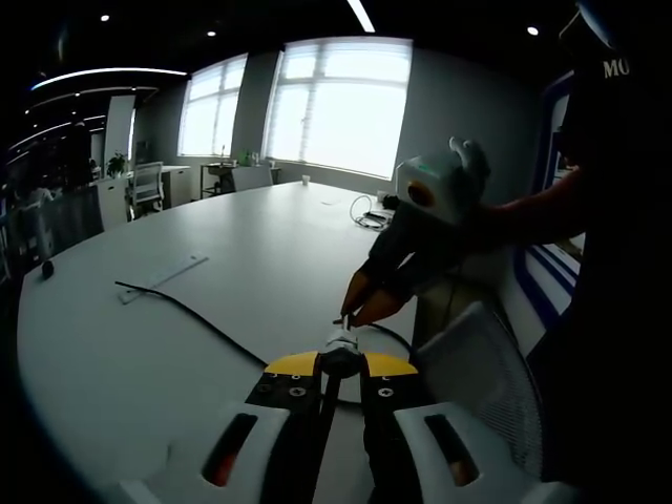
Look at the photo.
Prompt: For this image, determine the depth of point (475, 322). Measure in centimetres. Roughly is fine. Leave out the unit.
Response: 29

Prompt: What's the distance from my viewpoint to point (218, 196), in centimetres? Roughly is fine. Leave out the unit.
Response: 120

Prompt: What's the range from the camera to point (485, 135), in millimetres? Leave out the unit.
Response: 1690

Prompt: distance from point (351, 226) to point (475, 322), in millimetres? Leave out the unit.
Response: 804

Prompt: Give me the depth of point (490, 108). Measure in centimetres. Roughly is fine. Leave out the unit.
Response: 155

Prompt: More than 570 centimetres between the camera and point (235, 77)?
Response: No

